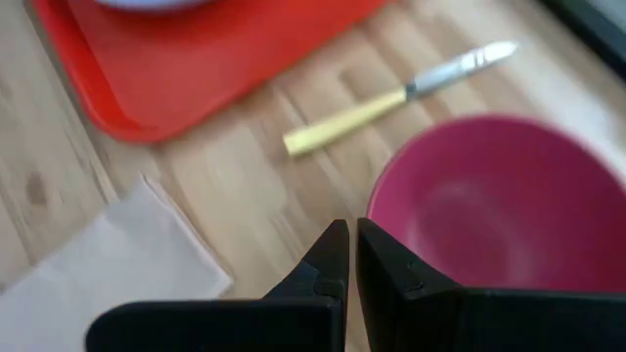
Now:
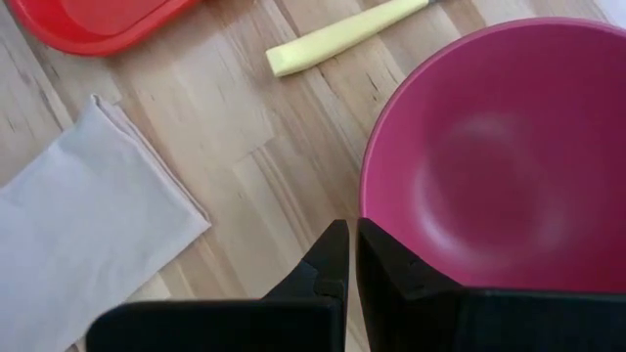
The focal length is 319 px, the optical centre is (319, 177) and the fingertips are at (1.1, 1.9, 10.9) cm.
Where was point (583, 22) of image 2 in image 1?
[521, 120]
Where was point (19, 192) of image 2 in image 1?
[64, 258]
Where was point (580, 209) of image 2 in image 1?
[546, 256]
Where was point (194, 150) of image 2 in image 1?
[220, 216]
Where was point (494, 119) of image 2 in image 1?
[468, 188]
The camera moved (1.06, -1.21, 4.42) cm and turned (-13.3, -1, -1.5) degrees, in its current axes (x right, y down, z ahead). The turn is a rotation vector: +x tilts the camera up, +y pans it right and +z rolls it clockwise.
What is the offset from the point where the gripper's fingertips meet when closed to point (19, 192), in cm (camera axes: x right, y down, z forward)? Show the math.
Same point in image 1: (64, 258)
Lens distortion: small
Without the rotation = (64, 258) rotated by (13.3, 1, 1.5) degrees = (79, 175)
Shift in x = 79 - 19 = 60 px
Pixels from centre = 79 - 319 = -240 px
Depth = (focal length · move right - pixels from centre · move ahead) / shift = (319 · 1.06 - (-240) · 4.42) / 60 = (338.14 - (-1060.8)) / 60 = 1398.94 / 60 = 23.3 cm
Right of the camera ≈ -22.3 cm
Down from the camera ≈ 1.1 cm
From the fingertips = (right, down, depth) - fingertips = (-22.3, 1.1, 23.3) - (1.1, 1.9, 10.9) = (-23.4, -0.8, 12.4) cm
Would the fingertips close on that exact spot? no
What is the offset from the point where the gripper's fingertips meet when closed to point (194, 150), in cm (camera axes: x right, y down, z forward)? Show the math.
Same point in image 1: (220, 216)
Lens distortion: small
Without the rotation = (220, 216) rotated by (13.3, 1, 1.5) degrees = (226, 139)
Shift in x = 226 - 194 = 32 px
Pixels from centre = 226 - 319 = -93 px
Depth = (focal length · move right - pixels from centre · move ahead) / shift = (319 · 1.06 - (-93) · 4.42) / 32 = (338.14 - (-411.06)) / 32 = 749.2 / 32 = 23.4 cm
Right of the camera = (x - centre x) · depth / focal length = (194 - 319) · 23.4 / 319 = -9.2 cm
Down from the camera = (y - centre y) · depth / focal length = (150 - 177) · 23.4 / 319 = -2.0 cm
From the fingertips = (right, down, depth) - fingertips = (-9.2, -2.0, 23.4) - (1.1, 1.9, 10.9) = (-10.3, -3.9, 12.5) cm
Would the fingertips close on that exact spot? no
